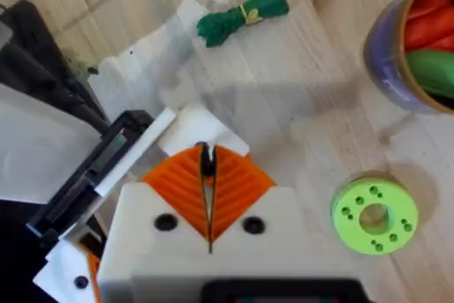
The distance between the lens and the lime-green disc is 36.5 centimeters.
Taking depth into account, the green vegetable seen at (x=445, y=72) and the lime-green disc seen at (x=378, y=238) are 19.3 centimeters apart.
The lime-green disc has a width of 9.1 centimeters.
